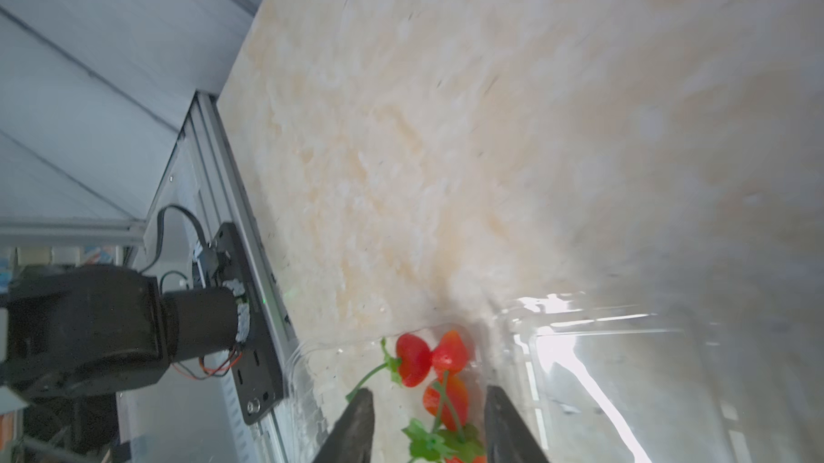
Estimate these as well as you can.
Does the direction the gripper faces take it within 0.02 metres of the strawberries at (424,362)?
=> No
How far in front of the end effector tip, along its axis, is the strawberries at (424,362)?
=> 2.2 inches
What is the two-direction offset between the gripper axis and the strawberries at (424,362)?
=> 0.2 inches left; 2.2 inches down
